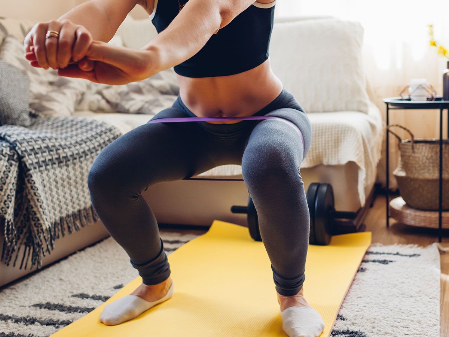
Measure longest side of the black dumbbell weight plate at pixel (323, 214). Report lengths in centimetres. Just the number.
19.4
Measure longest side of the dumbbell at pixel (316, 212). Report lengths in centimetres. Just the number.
39.4
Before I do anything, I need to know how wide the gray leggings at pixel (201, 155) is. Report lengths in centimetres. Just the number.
40.1
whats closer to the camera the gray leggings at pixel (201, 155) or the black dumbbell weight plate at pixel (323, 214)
gray leggings
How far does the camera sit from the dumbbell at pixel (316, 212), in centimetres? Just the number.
239.1
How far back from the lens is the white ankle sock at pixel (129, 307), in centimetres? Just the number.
193.2
